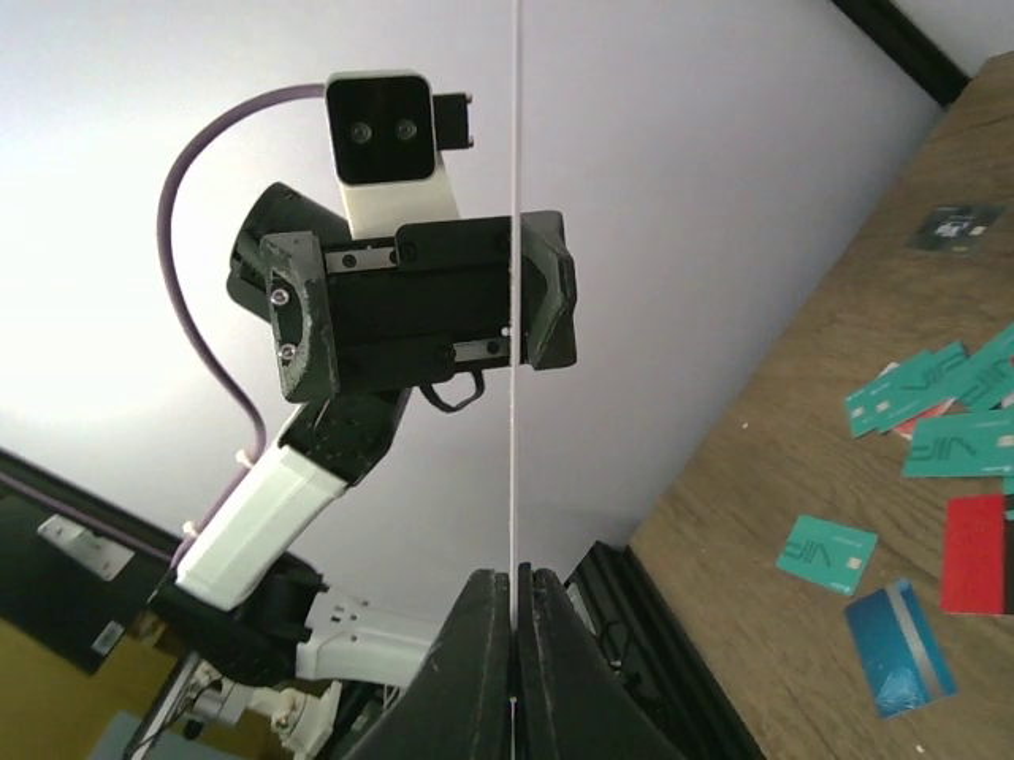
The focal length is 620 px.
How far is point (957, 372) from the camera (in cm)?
50.3
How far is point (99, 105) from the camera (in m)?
0.63
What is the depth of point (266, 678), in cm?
49.8
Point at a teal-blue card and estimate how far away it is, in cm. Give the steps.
Location: (826, 553)
Edges: (814, 583), (838, 524)
Size in pixels = sqrt((838 - 814)^2 + (583 - 524)^2) = 64 px
Real size: about 5.4 cm
Depth = focal length * real size / size in pixels = 620 * 5.4 / 64 = 52.3 cm
